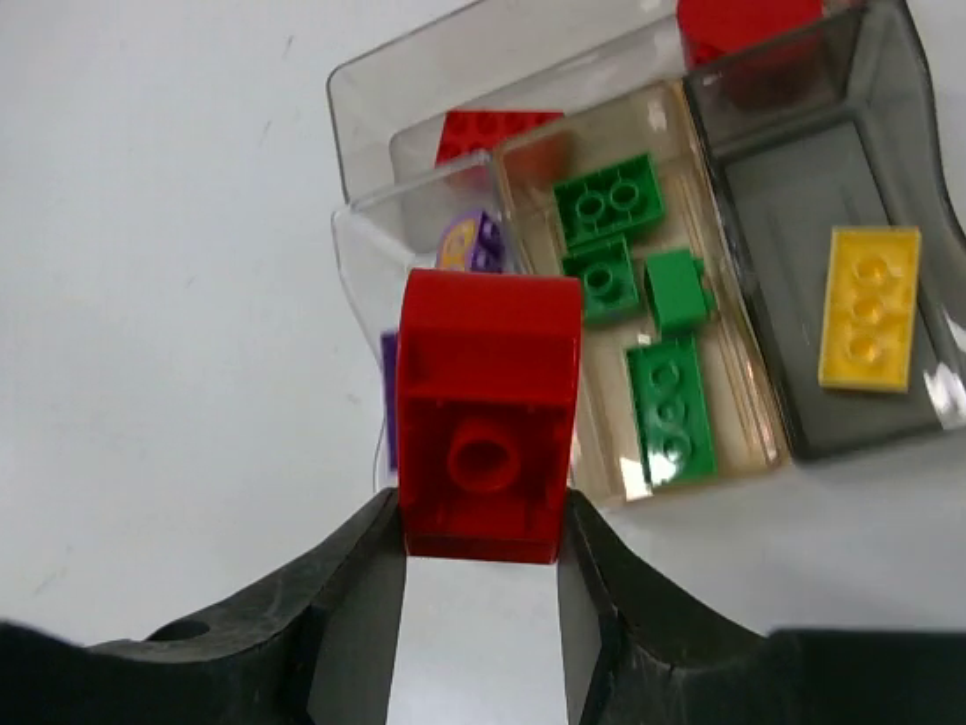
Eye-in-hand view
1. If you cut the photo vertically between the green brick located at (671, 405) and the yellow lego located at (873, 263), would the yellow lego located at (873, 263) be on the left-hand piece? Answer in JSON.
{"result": "no"}
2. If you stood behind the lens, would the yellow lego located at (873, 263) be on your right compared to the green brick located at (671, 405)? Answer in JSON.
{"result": "yes"}
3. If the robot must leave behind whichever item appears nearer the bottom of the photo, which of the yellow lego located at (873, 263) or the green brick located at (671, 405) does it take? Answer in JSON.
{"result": "the yellow lego"}
